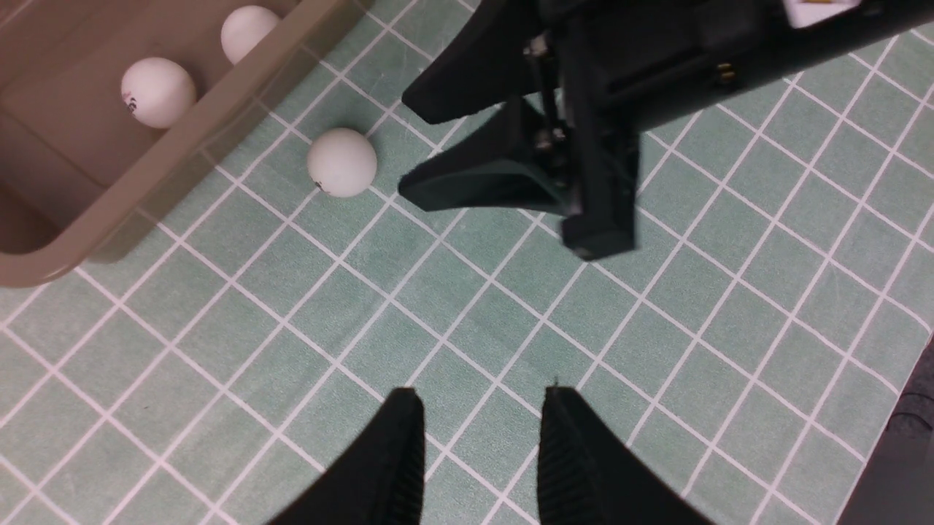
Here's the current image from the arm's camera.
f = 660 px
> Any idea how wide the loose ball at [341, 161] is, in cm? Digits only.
3.9
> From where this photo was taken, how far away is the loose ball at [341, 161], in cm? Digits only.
36.8
